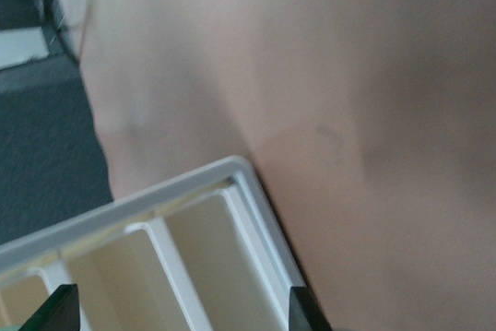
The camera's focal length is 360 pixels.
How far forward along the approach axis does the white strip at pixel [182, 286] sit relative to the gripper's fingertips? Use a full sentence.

Projected onto the approach axis, the distance from the fingertips to the white strip at pixel [182, 286] comes to 7 cm.

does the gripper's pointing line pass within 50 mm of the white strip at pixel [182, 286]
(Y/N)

Y

